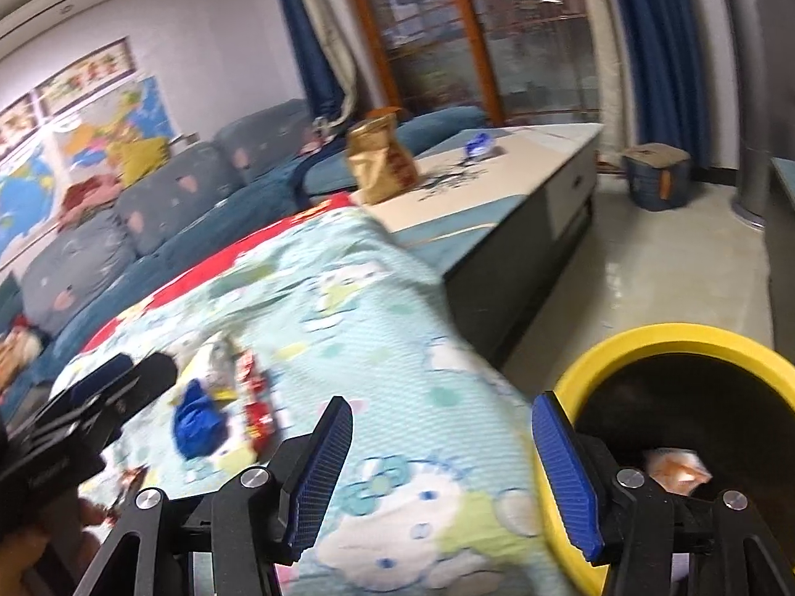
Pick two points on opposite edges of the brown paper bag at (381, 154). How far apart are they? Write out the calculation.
Actual span ≈ 17.5 cm
Edges: (349, 168), (403, 146)
Apparent span = √((403 - 349)² + (168 - 146)²) = 58 px
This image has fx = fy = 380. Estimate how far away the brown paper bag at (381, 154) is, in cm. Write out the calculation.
Depth = focal length · actual span / apparent span = 380 · 17.5 / 58 = 114.7 cm
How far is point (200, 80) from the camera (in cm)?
226.2
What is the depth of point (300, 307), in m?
0.402
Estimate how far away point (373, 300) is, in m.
0.365
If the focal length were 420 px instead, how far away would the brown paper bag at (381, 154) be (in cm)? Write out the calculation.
Depth = focal length · actual span / apparent span = 420 · 17.5 / 58 = 126.7 cm
